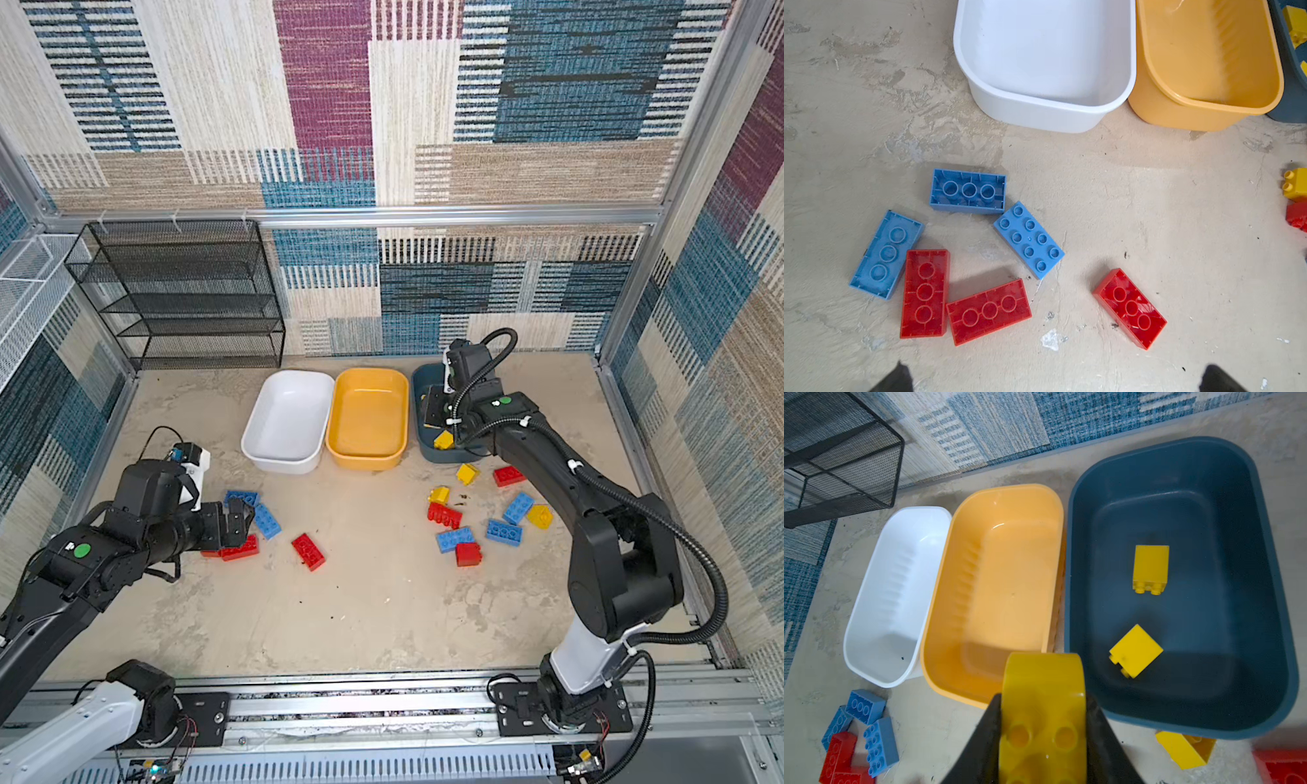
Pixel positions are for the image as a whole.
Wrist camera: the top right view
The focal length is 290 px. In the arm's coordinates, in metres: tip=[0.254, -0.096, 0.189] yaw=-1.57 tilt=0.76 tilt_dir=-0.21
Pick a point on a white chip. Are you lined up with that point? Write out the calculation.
White chip: at (1050, 338)
Where the gripper would land if lowered vertically: (1014, 328)
Error right in the image ≈ 0.033 m
Error up in the image ≈ -0.009 m
Image right, in the arm's axes = (cos(yaw), sin(yaw)) = (cos(-1.57), sin(-1.57)) = (0.001, -1.000)
Image up, in the arm's axes = (-sin(yaw), cos(yaw)) = (1.000, 0.001)
Move = error right * image right + error up * image up = 0.033 * (0.001, -1.000) + (-0.009) * (1.000, 0.001) = (-0.009, -0.033) m
Target = tip + move = (0.254, -0.096) + (-0.009, -0.033) = (0.245, -0.129) m
Distance to move = sqrt((-0.009)^2 + (-0.033)^2) = 0.034 m
Lined up (within 0.02 m)? 0.034 >= 0.02, so no
